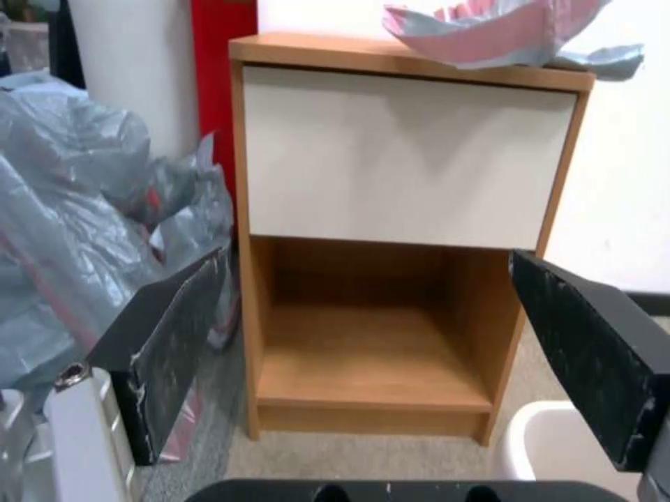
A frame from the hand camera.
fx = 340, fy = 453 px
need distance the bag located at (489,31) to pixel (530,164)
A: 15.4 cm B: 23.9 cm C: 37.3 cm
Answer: A
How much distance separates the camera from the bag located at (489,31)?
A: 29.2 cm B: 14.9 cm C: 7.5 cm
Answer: A
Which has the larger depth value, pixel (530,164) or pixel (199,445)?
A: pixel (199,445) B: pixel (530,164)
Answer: A
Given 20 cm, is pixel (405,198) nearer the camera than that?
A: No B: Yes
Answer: A
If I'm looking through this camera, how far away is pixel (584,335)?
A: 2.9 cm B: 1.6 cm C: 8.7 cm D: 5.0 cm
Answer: C
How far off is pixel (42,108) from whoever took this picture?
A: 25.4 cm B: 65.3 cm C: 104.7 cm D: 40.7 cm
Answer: B
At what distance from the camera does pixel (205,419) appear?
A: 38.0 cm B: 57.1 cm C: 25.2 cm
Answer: B
